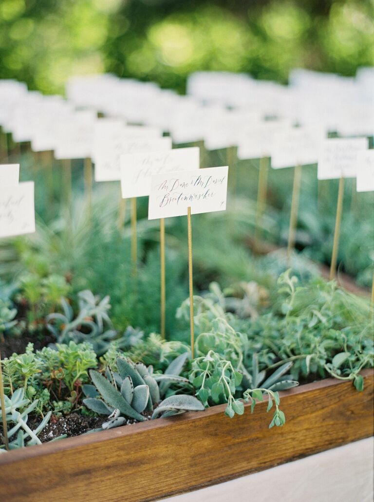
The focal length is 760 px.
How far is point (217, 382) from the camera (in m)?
0.795
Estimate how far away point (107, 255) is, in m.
1.078
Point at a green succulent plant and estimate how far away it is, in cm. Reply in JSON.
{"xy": [138, 392], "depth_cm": 81.4}
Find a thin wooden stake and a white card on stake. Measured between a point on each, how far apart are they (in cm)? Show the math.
Thin wooden stake: at (190, 276), depth ≈ 82.8 cm
White card on stake: at (188, 193), depth ≈ 83.8 cm
Difference across the image ≈ 9.1 cm
Depth difference = 83.8 - 82.8 = 1.0 cm
Total distance = √(difference across the image² + depth difference²) = √(9.1² + 1.0²) = 9.2 cm
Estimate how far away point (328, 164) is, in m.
0.987
